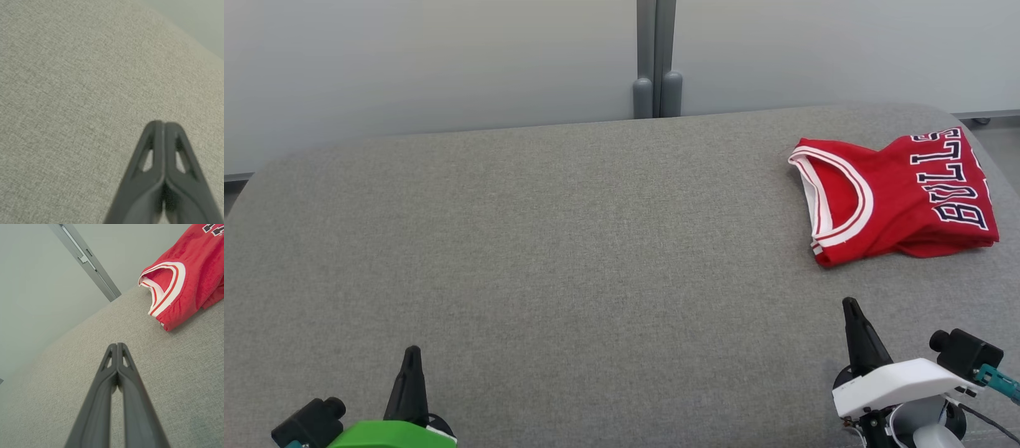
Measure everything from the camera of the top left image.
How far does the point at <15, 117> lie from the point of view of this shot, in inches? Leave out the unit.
8.0
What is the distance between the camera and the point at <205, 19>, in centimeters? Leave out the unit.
68.0
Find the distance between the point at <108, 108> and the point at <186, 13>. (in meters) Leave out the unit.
0.513
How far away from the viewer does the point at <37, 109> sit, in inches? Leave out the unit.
8.4
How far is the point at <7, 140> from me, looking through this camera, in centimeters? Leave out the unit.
19.2
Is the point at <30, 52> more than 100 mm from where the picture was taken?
Yes.
